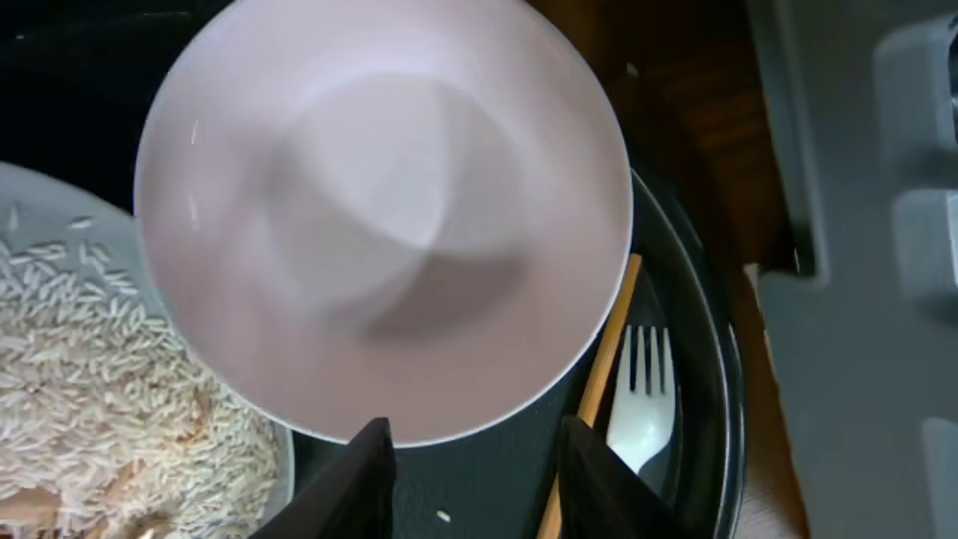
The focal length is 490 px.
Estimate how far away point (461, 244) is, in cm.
16.8
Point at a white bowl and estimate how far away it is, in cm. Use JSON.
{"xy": [380, 225], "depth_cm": 16.3}
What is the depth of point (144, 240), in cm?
11.0
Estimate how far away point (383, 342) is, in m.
0.162
